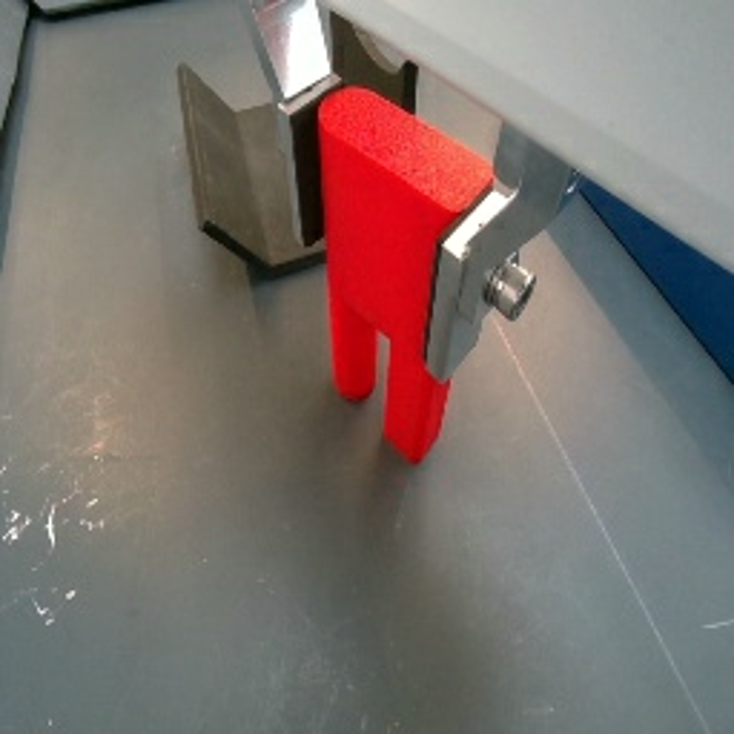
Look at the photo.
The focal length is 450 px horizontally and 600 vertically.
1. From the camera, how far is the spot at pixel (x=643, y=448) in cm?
19.1 cm
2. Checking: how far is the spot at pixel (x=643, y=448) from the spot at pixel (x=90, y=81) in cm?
40.5 cm
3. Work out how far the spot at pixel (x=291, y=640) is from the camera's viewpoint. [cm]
15.9 cm
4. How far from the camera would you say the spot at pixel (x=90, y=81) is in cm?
33.7 cm
